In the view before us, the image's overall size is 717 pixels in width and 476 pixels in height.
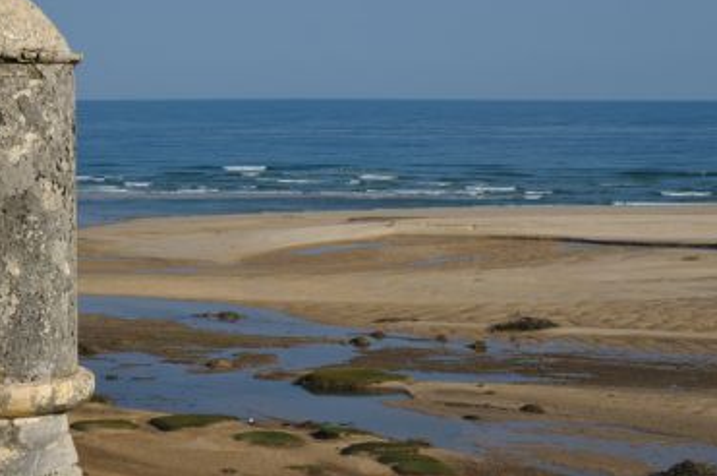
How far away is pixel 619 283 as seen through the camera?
3210 cm

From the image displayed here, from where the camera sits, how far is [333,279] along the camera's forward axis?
3349 cm

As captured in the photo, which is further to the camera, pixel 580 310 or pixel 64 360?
pixel 580 310

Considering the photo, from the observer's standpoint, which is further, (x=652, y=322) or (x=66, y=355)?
(x=652, y=322)

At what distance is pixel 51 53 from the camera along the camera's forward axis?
183 inches

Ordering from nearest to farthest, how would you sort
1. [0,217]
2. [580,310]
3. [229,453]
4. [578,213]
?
[0,217]
[229,453]
[580,310]
[578,213]

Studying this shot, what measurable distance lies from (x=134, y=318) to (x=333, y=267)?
809 cm

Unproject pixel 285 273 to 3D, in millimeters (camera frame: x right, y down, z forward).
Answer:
(-1656, 806, 34487)

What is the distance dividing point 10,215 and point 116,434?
47.0 feet

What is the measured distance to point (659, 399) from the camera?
21.1 meters

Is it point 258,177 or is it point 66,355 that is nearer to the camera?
point 66,355

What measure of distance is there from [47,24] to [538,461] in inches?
540

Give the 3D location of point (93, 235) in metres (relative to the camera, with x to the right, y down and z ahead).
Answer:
(-7.44, -0.08, 42.84)

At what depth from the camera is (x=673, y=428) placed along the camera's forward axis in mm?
19493

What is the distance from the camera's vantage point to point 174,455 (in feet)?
57.8

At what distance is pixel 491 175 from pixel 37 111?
2817 inches

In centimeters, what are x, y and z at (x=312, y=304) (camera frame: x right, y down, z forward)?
(-91, 131, 3000)

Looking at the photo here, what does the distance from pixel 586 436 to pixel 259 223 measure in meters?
28.1

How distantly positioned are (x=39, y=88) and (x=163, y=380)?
59.3 feet

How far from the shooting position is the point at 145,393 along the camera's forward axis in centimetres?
2144

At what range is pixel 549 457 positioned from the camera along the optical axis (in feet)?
58.7

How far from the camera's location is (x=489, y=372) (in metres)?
23.2

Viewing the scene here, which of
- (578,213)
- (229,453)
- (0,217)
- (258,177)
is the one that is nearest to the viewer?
(0,217)
